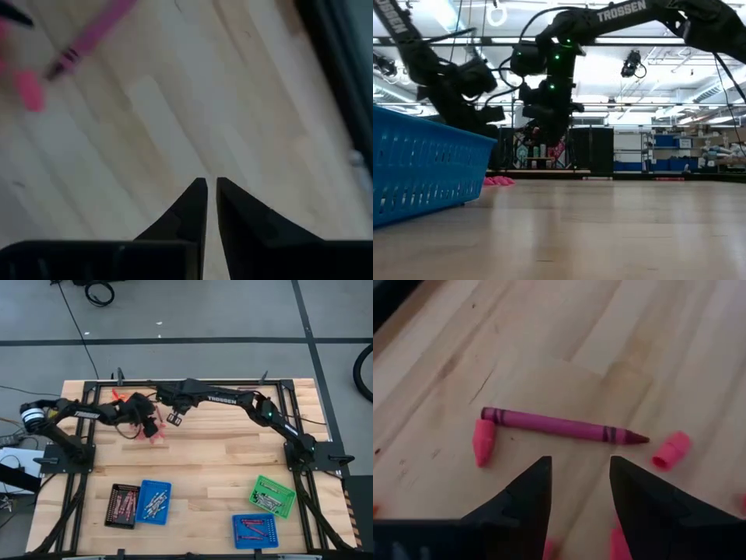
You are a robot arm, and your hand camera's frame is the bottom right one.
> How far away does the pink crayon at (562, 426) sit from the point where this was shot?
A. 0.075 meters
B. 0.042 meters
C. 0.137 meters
C.
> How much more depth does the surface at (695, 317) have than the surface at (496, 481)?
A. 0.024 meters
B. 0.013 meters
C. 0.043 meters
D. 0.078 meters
A.
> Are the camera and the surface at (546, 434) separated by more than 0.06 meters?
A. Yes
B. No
A.
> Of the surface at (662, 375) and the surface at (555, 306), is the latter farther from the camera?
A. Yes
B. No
A.
